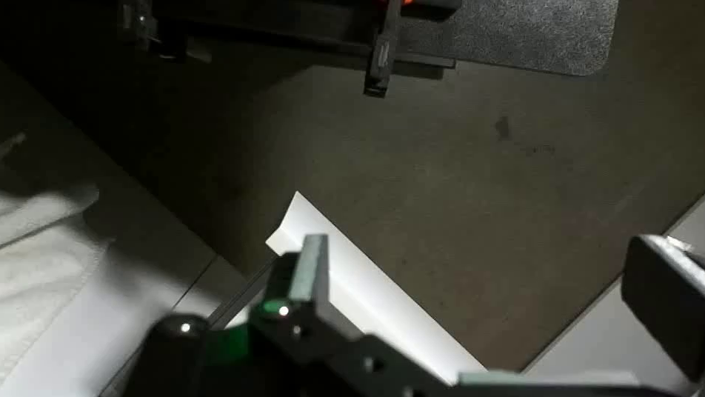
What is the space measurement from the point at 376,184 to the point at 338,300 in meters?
0.780

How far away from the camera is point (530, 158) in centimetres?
116.2

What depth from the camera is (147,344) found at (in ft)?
0.349

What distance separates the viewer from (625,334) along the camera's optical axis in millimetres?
1101

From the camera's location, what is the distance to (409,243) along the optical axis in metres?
1.207

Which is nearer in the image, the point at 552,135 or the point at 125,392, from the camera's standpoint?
the point at 125,392

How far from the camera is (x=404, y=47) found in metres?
0.463

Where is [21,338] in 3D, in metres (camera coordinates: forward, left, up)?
(0.606, 0.359, -0.153)

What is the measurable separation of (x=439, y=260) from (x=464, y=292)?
9.2 centimetres

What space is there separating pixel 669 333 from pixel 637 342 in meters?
1.122

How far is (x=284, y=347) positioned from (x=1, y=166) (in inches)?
35.98

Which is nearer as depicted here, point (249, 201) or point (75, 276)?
point (75, 276)

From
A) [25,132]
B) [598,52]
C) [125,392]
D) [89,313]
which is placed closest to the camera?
[125,392]

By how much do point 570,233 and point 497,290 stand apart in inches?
7.98

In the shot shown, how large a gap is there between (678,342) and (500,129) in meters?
1.072

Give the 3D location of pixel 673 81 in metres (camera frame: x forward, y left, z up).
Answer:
(1.117, -0.676, 0.247)

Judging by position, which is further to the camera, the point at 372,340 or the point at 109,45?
the point at 109,45

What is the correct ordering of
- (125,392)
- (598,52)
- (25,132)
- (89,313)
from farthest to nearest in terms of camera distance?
(25,132), (89,313), (598,52), (125,392)

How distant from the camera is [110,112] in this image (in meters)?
1.235

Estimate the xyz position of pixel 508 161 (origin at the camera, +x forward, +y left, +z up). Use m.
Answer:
(1.167, -0.339, 0.081)

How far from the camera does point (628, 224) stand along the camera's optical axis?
115.8 centimetres

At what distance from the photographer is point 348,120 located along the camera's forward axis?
1.213 m

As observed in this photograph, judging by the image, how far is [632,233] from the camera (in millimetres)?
1160
